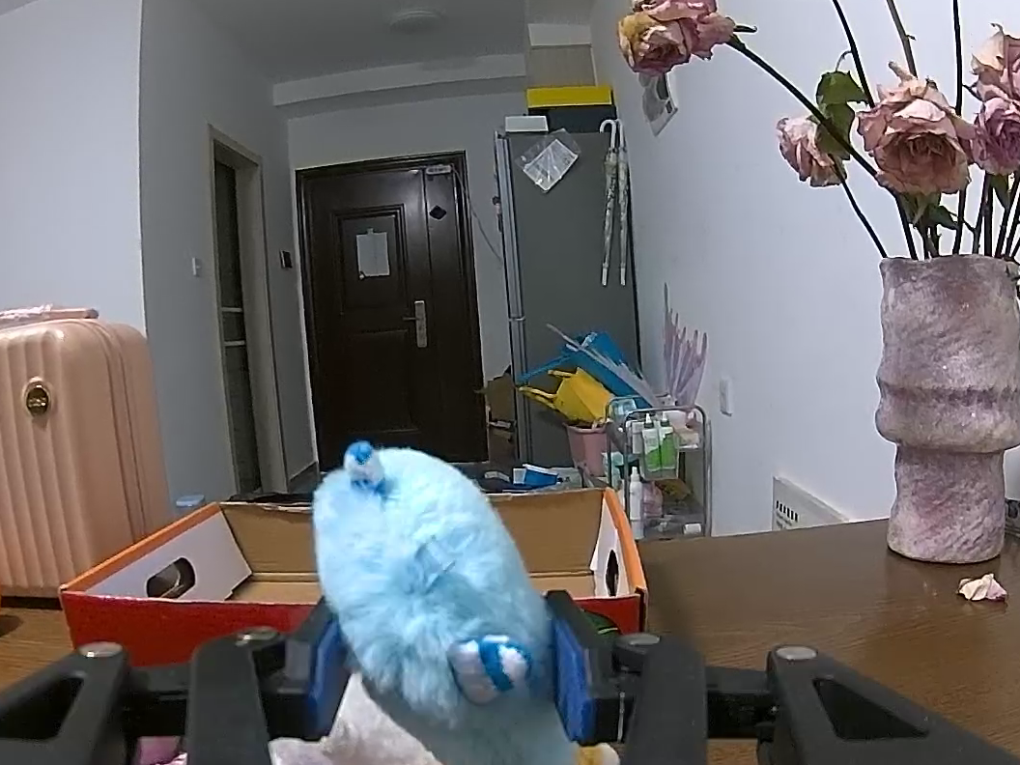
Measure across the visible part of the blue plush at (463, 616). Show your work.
Real size ≈ 3.3 cm
Opposite edges: (358, 673), (531, 580)
Size in the image = √((531 - 358)² + (673 - 580)²) = 196 px
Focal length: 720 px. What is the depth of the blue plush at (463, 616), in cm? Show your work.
Distance = focal length × real size / size in the image = 720 × 3.3 / 196 = 12.1 cm
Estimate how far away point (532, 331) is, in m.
3.014
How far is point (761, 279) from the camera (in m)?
1.462
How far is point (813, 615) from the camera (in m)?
0.422
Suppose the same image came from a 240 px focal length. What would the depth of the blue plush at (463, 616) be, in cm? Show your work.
Distance = focal length × real size / size in the image = 240 × 3.3 / 196 = 4.0 cm
